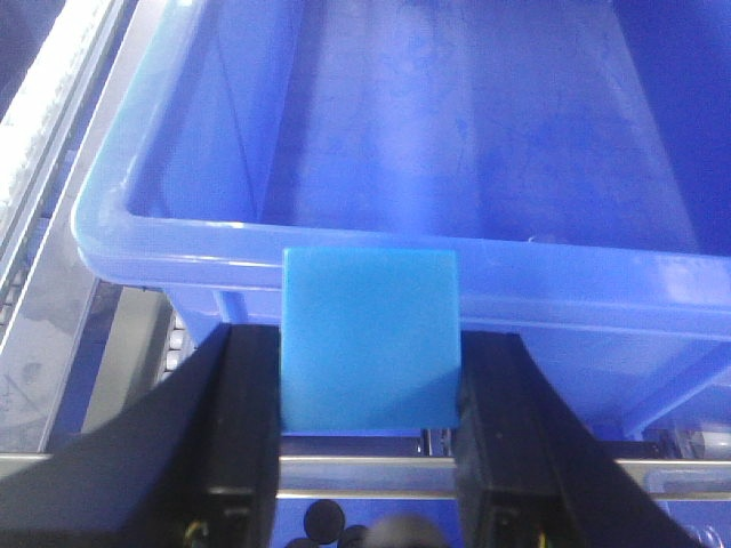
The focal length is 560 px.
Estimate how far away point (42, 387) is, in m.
0.29
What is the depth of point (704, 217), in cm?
39.1
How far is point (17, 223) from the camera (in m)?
0.37
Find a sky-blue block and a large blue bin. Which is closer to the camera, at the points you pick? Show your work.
Sky-blue block: pixel (370, 337), depth ≈ 10.4 cm
Large blue bin: pixel (480, 274), depth ≈ 17.6 cm
Compare the depths: 10.4 < 17.6
Closer to the camera: sky-blue block
